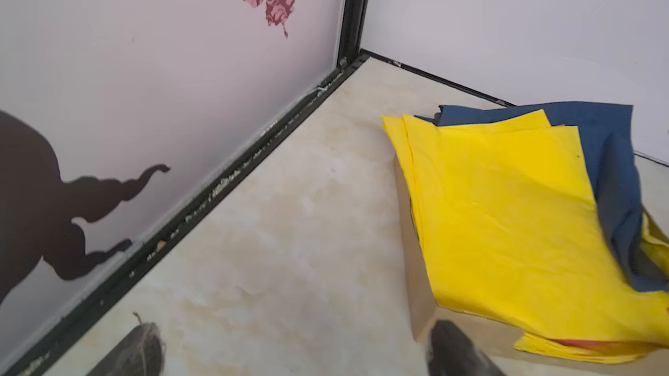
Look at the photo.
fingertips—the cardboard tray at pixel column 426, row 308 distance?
Distance from the claw tips to the cardboard tray at pixel column 426, row 308 is estimated at 21 centimetres.
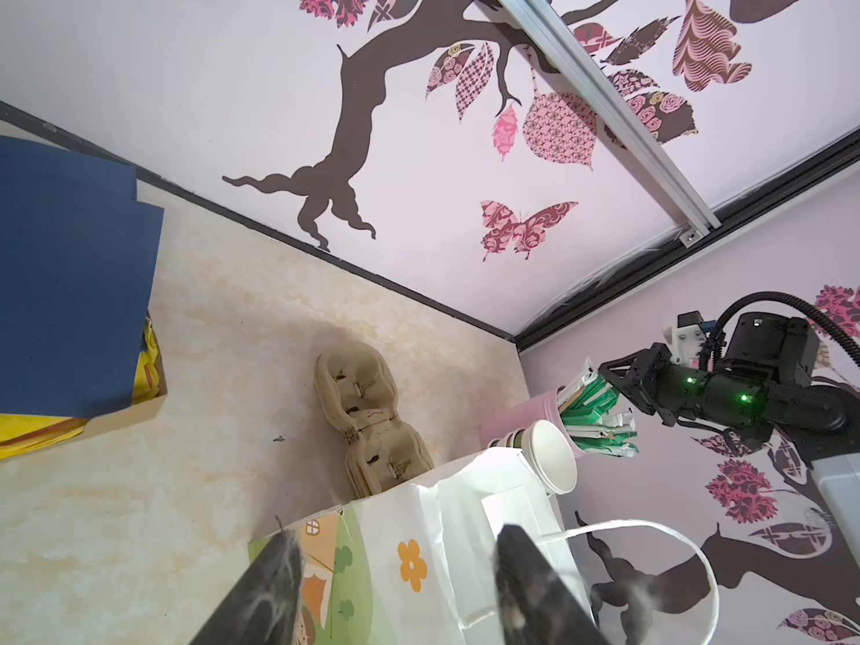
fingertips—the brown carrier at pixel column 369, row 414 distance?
Distance from the claw tips to the brown carrier at pixel column 369, row 414 is estimated at 39 centimetres.
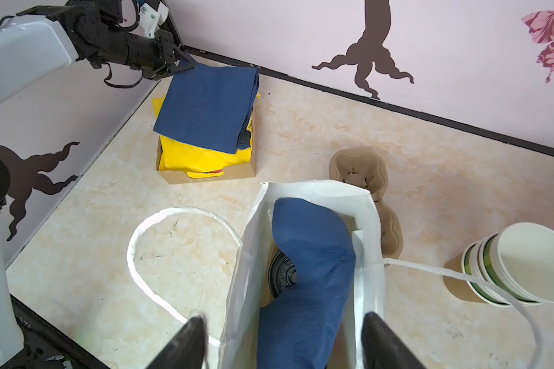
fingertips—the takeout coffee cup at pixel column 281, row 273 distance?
Distance from the claw tips to the takeout coffee cup at pixel column 281, row 273 is estimated at 25 centimetres.
